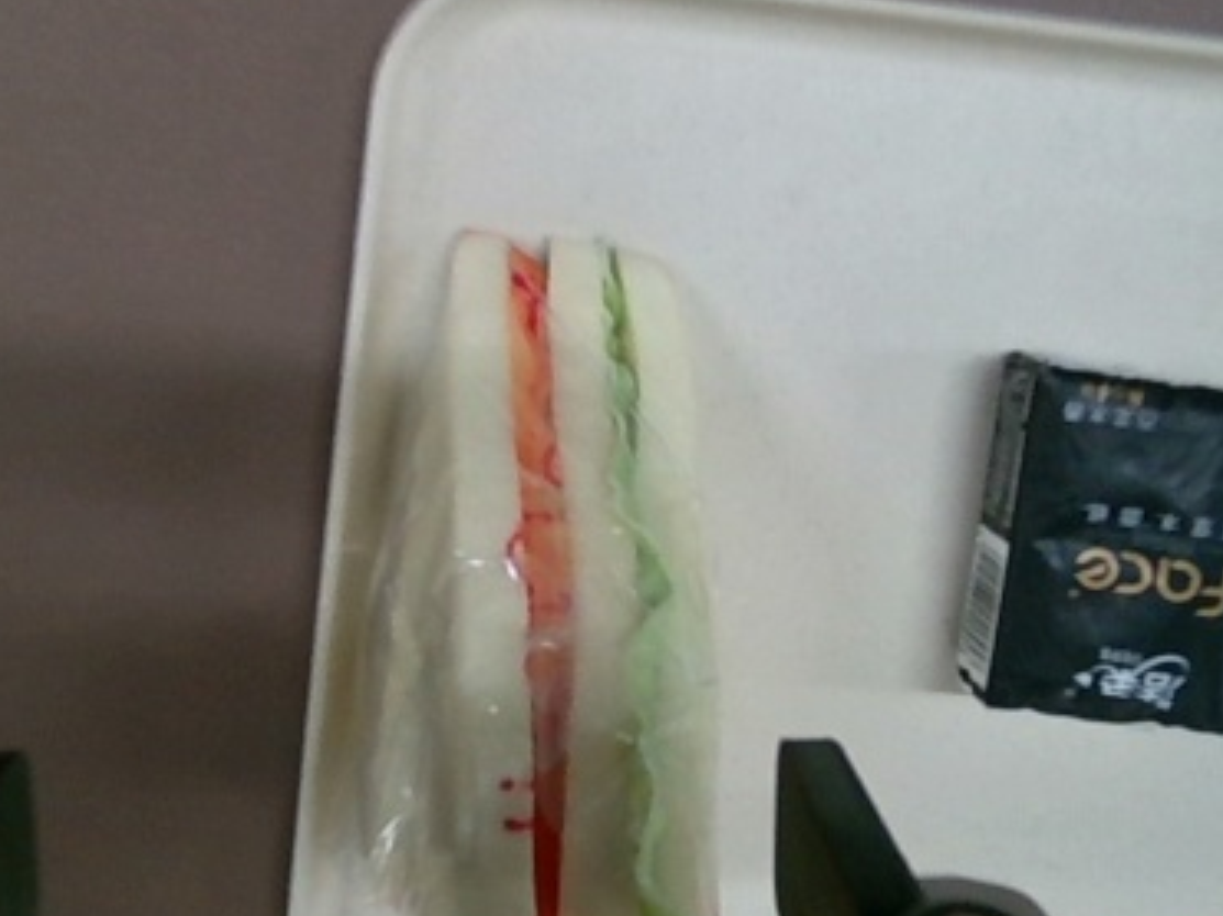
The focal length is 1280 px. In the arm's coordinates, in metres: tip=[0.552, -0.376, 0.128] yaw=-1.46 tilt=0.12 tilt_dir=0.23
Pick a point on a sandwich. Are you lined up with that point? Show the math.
Sandwich: at (562, 604)
Going straight down, the gripper lands at: (501, 649)
Error right in the picture ≈ 0.010 m
Error up in the picture ≈ 0.006 m
Picture right, in the arm's axes = (cos(yaw), sin(yaw)) = (cos(-1.46), sin(-1.46)) = (0.111, -0.994)
Picture up, in the arm's axes = (-sin(yaw), cos(yaw)) = (0.994, 0.111)
Move = error right × picture right + error up × picture up = 0.010 × (0.111, -0.994) + 0.006 × (0.994, 0.111) = (0.007, -0.009) m
Target = tip + move = (0.552, -0.376) + (0.007, -0.009) = (0.559, -0.385) m
Distance to move = √(0.007² + (-0.009)²) = 0.011 m
Lined up (within 0.02 m)? 0.011 < 0.02, so yes
